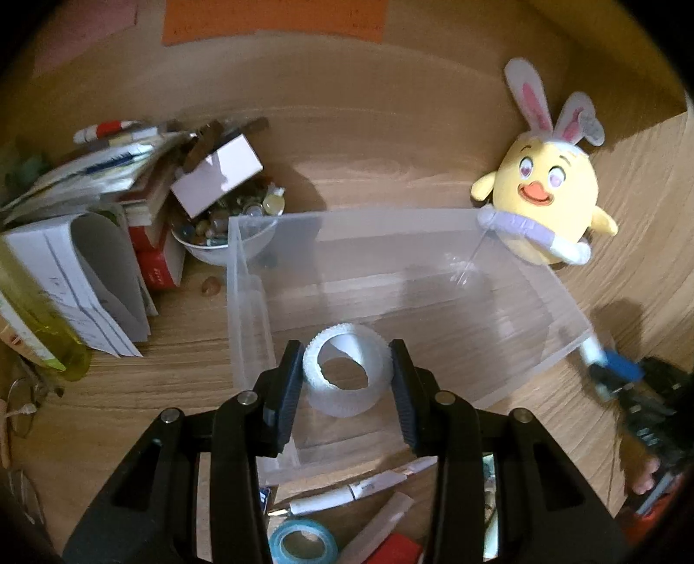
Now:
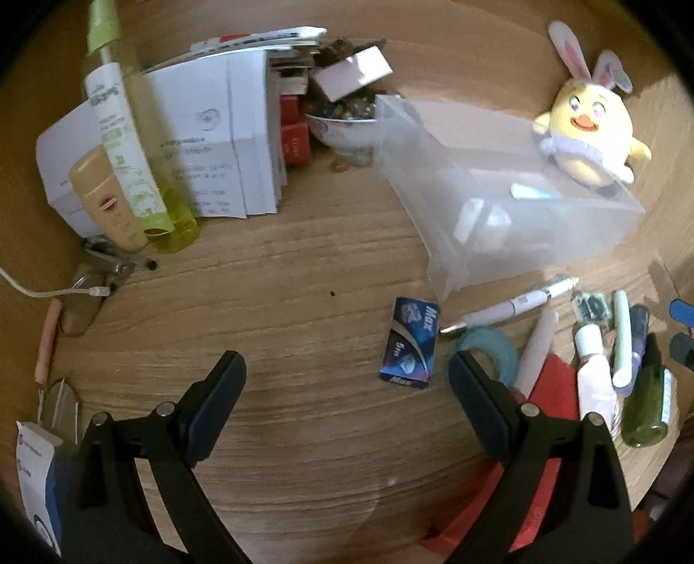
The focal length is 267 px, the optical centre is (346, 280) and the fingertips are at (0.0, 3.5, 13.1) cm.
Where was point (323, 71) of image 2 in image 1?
[184, 178]
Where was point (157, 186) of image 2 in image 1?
[41, 341]
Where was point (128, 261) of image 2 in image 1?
[43, 384]
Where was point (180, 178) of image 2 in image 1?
[62, 319]
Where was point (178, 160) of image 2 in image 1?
[56, 305]
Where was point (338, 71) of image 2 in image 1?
[198, 178]
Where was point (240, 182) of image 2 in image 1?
[103, 332]
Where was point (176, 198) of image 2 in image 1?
[64, 337]
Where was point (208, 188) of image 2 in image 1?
[84, 331]
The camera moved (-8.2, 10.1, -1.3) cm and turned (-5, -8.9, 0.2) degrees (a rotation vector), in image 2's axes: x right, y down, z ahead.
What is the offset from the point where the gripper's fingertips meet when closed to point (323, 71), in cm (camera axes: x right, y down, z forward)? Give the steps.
Match in image 1: (184, 178)
Lens distortion: too large to triangulate
Estimated depth ≈ 19.1 cm
Right of the camera ≈ -2.1 cm
Down from the camera ≈ -19.4 cm
From the fingertips = (right, down, depth) - fingertips = (-2.1, -19.4, 19.1) - (0.0, 3.5, 13.1) = (-2.1, -22.9, 6.0) cm
If I closed now, would that point be between the fingertips? no
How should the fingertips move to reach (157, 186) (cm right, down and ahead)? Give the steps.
Match in image 1: (41, 341)
Lens distortion: too large to triangulate
Estimated depth ≈ 14.1 cm
Right of the camera ≈ -13.0 cm
Down from the camera ≈ -6.5 cm
From the fingertips = (right, down, depth) - fingertips = (-13.0, -6.5, 14.1) - (0.0, 3.5, 13.1) = (-13.0, -10.0, 1.0) cm
If I closed now, would that point be between the fingertips? no
